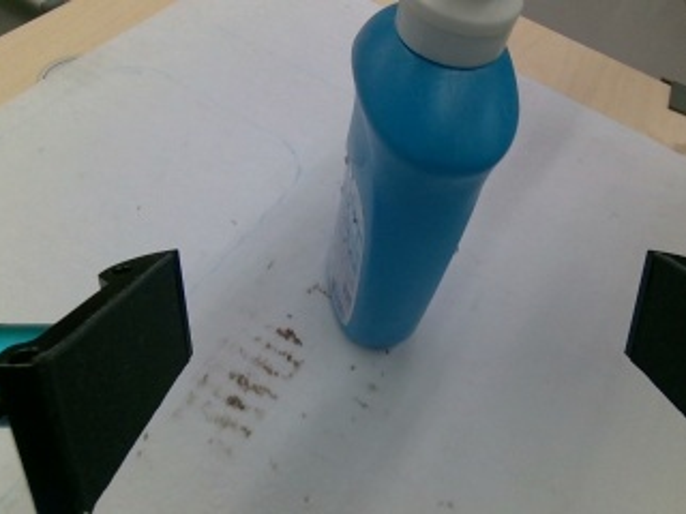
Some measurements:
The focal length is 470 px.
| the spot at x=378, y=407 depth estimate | 24.9 centimeters. |
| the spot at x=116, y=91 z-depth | 34.8 centimeters. |
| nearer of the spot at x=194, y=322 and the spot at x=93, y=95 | The spot at x=194, y=322. |
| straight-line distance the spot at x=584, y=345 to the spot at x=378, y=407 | 13.4 centimeters. |
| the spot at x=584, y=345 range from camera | 27.6 centimeters. |
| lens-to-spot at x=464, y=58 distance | 12.1 centimeters. |
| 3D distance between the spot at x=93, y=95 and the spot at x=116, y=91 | 1.6 centimeters. |
